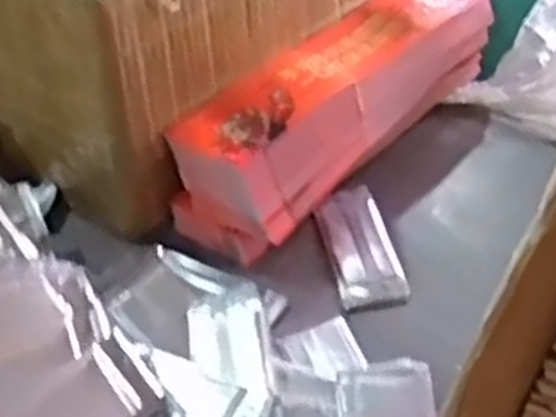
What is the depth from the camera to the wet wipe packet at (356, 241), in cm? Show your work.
Opposite edges: (344, 189), (380, 308)
True size across the line of sight ≈ 9.5 cm
Size in pixels = √((380 - 344)² + (308 - 189)²) = 124 px
Focal length ≈ 950 px
Distance from the camera = focal length · true size / size in pixels = 950 · 9.5 / 124 = 72.8 cm
